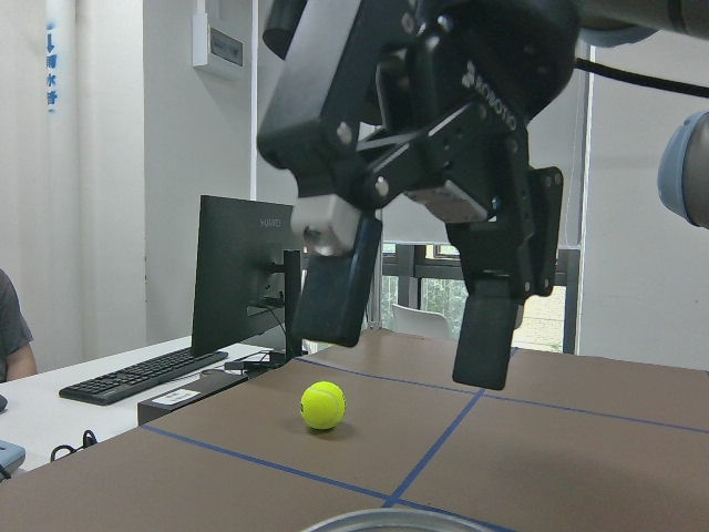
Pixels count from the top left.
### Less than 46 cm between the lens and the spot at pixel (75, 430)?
No

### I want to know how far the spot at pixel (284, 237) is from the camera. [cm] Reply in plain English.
The distance between the lens and the spot at pixel (284, 237) is 130.9 cm.

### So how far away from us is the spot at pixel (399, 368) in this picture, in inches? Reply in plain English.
The spot at pixel (399, 368) appears at a camera distance of 41.3 in.

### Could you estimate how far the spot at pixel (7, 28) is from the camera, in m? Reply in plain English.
The spot at pixel (7, 28) sits 2.251 m from the camera.

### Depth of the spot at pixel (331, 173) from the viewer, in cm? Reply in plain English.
The distance from the camera to the spot at pixel (331, 173) is 15.4 cm.

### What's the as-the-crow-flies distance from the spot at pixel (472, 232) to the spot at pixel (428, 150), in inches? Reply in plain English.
In the real scene, the spot at pixel (472, 232) and the spot at pixel (428, 150) are separated by 2.7 in, point to point.

